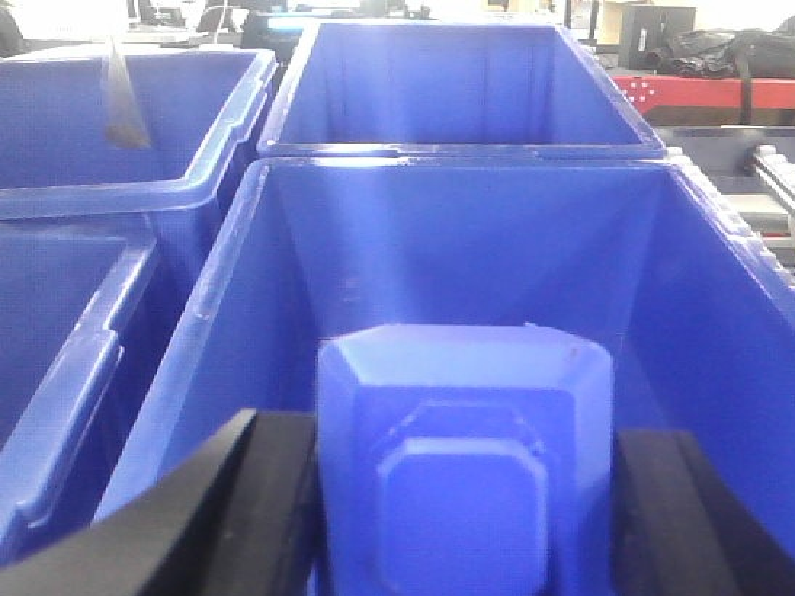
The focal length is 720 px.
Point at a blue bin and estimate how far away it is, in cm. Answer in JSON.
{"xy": [369, 87], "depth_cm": 98.3}
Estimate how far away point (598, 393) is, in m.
0.098
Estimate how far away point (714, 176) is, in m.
1.099
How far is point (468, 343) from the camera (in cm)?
10.1
